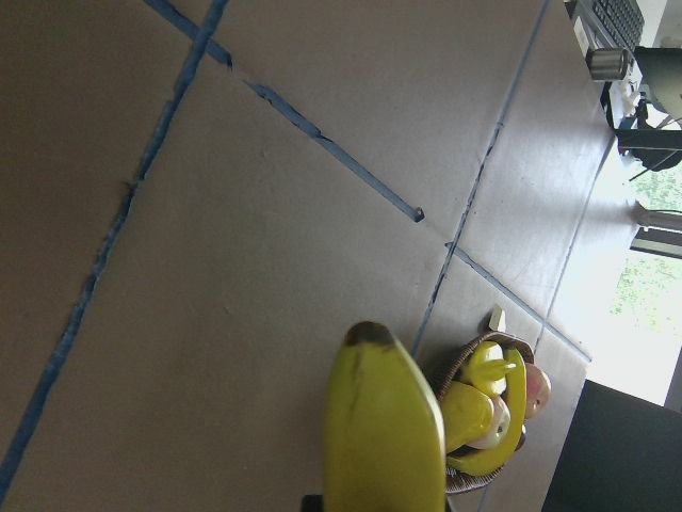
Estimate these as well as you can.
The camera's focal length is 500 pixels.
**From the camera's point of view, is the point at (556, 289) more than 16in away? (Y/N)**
Y

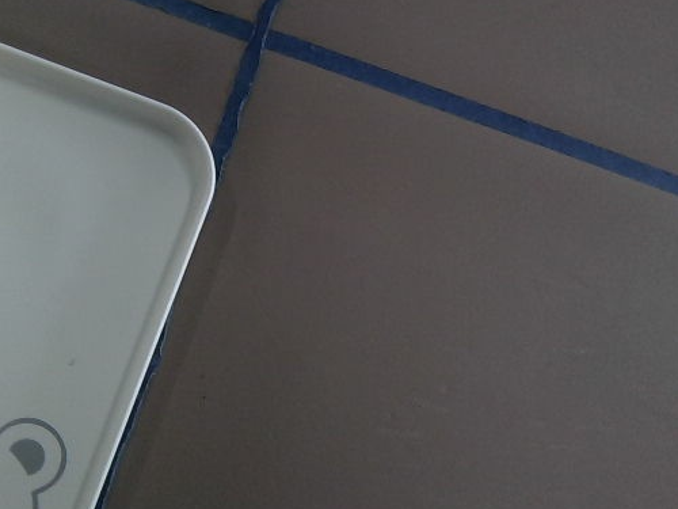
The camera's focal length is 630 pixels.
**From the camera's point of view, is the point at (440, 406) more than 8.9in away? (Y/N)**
Y

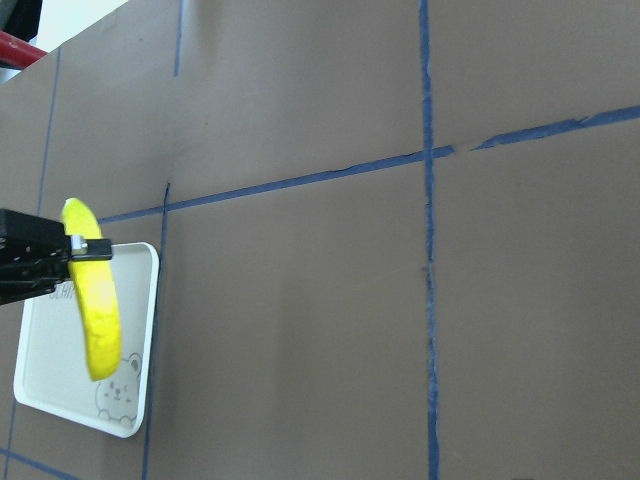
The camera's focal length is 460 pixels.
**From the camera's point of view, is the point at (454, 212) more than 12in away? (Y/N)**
Y

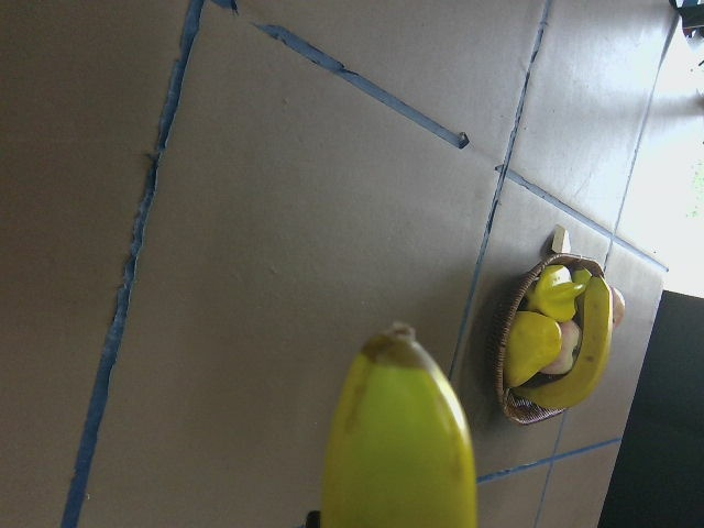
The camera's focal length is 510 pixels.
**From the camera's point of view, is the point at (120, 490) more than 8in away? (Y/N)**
Y

